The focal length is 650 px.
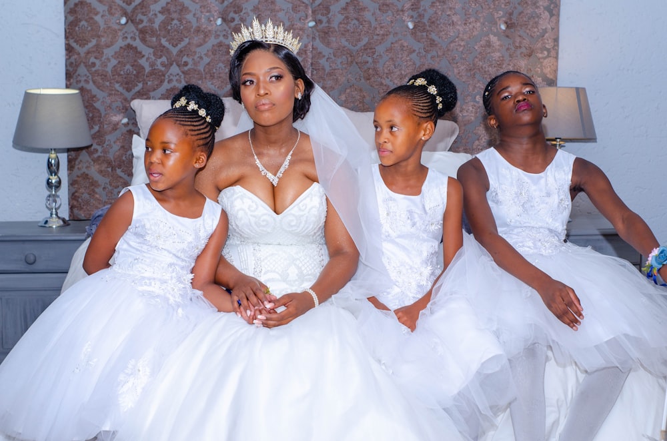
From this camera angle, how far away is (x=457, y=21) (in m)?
3.78

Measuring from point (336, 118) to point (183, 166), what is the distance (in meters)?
0.61

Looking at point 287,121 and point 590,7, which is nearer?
point 287,121

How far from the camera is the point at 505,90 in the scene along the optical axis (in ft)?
8.08

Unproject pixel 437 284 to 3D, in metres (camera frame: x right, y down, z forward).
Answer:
(0.34, 0.21, 2.12)

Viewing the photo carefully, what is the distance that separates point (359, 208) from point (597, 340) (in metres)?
0.86

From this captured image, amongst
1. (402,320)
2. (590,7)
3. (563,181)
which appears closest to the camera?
(402,320)

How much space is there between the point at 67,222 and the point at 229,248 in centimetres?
162

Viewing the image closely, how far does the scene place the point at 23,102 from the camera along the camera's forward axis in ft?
11.0

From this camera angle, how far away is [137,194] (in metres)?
2.09

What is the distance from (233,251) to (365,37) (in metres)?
1.93

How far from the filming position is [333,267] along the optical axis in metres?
2.15

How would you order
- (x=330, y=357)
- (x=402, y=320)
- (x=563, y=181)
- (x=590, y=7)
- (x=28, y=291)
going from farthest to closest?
(x=590, y=7) → (x=28, y=291) → (x=563, y=181) → (x=402, y=320) → (x=330, y=357)

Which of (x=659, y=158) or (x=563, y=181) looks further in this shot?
(x=659, y=158)

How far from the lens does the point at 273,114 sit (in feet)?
7.13

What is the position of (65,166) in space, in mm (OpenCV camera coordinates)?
(-1563, -313, 3811)

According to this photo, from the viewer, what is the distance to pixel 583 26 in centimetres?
399

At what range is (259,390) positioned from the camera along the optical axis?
5.20 feet

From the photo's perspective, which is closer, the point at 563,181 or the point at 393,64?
the point at 563,181

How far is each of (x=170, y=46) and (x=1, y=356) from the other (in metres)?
1.85

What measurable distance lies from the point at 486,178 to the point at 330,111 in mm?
650

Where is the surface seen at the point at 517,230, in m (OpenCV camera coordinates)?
(0.68, 0.04, 2.41)

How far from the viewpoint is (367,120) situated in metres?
3.44
